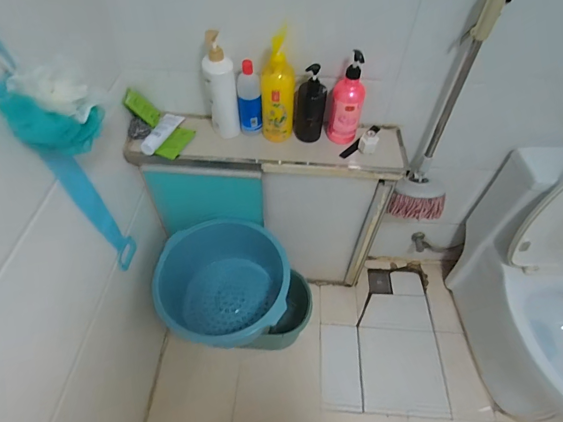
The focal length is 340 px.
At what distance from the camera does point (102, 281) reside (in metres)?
0.831

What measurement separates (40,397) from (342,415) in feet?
2.978

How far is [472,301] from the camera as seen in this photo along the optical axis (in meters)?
1.259

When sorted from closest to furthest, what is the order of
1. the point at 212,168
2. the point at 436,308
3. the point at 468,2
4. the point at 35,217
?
the point at 35,217 → the point at 468,2 → the point at 212,168 → the point at 436,308

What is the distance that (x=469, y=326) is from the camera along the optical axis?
51.06 inches

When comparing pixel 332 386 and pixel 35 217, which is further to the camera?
pixel 332 386

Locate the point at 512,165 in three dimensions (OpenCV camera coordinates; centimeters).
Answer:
(64.1, -12.7, 95.5)

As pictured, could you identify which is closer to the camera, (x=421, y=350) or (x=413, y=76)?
(x=413, y=76)

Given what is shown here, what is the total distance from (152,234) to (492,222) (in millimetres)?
1067

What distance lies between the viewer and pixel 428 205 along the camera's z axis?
39.63 inches

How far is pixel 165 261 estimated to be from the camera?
1000 millimetres

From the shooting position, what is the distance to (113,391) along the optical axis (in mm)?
921

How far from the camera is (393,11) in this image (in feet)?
2.536

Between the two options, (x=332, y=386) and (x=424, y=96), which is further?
(x=332, y=386)

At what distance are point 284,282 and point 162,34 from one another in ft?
2.562

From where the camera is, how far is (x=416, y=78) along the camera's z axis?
0.859m

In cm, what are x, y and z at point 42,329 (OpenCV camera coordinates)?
(-44.5, 22.0, 64.3)

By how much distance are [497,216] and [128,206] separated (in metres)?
1.082

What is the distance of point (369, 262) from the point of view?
5.065ft

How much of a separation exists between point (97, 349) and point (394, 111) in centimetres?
96.4

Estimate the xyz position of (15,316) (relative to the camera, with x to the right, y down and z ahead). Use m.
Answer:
(-0.448, 0.179, 0.581)

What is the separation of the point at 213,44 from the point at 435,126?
1.950 ft

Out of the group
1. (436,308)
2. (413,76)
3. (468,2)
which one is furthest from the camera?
(436,308)
